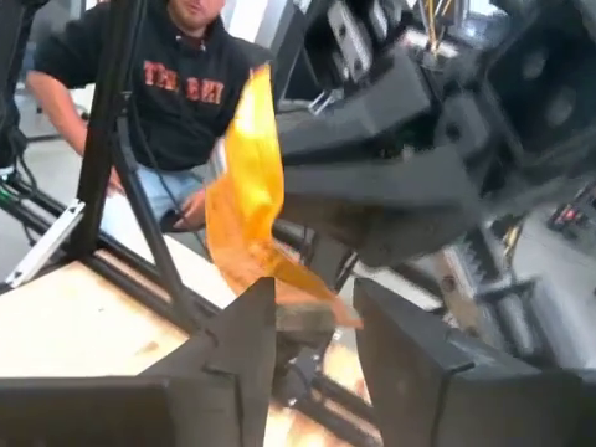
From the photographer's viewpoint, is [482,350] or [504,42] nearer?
[482,350]

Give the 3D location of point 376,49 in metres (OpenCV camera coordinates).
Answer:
(0.035, -0.079, 0.183)

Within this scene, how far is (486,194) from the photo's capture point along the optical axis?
6.27 inches

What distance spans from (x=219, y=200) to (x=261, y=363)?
5.3 centimetres

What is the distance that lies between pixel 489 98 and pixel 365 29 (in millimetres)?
67

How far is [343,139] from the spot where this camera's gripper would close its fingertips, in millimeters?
58

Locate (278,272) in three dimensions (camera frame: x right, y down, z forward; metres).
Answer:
(-0.005, 0.013, 0.104)

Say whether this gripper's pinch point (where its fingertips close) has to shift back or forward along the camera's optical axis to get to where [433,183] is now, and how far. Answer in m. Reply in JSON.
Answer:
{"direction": "forward", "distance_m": 0.029}

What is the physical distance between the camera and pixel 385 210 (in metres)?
0.144

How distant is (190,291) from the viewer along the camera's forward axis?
65.1 centimetres

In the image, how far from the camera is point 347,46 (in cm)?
18.6

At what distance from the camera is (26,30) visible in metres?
0.642

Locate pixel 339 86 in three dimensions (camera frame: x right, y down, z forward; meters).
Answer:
(0.020, -0.068, 0.200)

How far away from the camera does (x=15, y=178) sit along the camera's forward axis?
712 mm

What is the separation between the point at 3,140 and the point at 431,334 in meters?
0.803

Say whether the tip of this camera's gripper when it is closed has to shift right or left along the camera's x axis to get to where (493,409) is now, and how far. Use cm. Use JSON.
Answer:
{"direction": "right", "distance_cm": 1.9}

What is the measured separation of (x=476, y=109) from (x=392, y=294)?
9.6cm

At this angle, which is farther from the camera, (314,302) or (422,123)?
(422,123)

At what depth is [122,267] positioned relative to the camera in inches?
26.03

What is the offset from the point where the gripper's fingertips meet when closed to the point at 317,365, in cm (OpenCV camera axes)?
(2.3, 20.2, 51.6)

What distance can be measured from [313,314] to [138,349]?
0.519 m

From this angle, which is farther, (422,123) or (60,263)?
(60,263)

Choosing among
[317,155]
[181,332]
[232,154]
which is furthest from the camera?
[181,332]

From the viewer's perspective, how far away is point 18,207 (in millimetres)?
676

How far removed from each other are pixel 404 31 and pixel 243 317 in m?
0.152

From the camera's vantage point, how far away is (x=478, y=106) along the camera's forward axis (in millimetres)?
157

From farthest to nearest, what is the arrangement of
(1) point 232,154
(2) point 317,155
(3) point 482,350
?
(2) point 317,155 → (1) point 232,154 → (3) point 482,350
